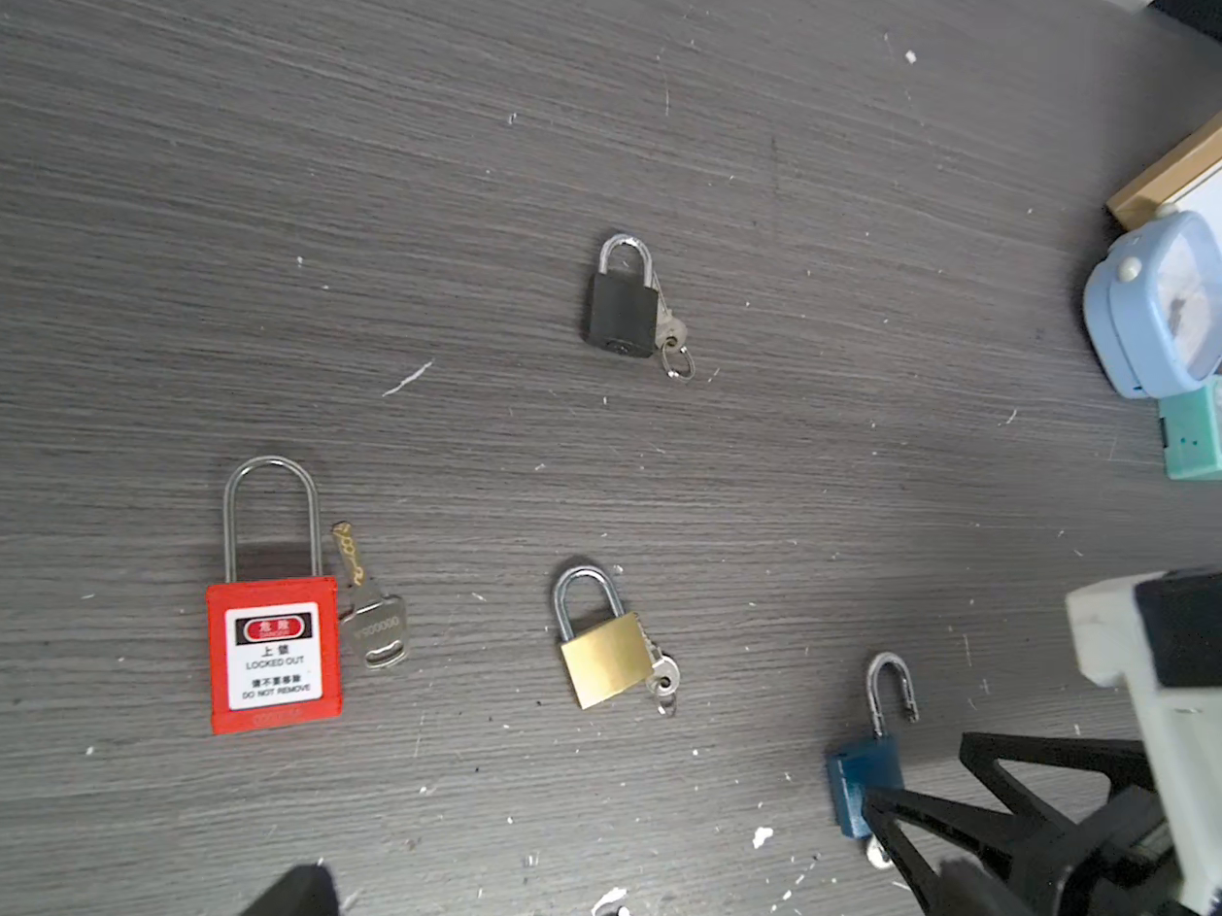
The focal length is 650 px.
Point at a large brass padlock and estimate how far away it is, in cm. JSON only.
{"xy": [604, 659], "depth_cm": 26.9}
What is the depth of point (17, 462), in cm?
21.3
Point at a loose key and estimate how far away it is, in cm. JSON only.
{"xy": [371, 625], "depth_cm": 24.5}
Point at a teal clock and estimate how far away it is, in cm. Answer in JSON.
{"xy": [1216, 430], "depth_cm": 41.9}
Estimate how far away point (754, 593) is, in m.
0.31
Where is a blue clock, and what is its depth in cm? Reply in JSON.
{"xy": [1153, 309], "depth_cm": 38.2}
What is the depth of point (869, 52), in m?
0.38
